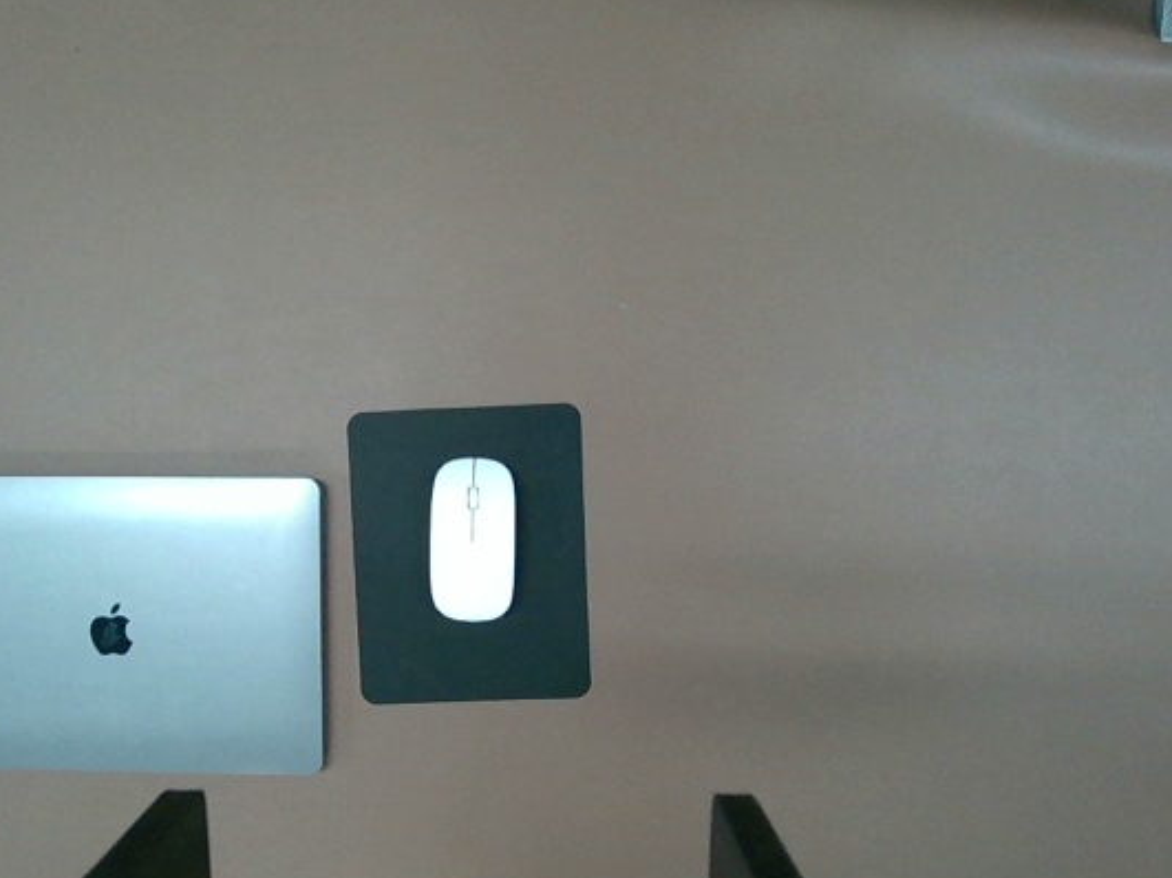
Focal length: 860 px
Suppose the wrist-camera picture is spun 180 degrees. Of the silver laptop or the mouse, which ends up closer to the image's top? The silver laptop
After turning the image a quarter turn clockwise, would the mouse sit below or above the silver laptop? Below
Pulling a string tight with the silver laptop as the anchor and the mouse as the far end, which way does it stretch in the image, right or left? Right
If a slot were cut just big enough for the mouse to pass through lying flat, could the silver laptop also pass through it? No
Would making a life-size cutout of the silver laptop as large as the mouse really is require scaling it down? Yes
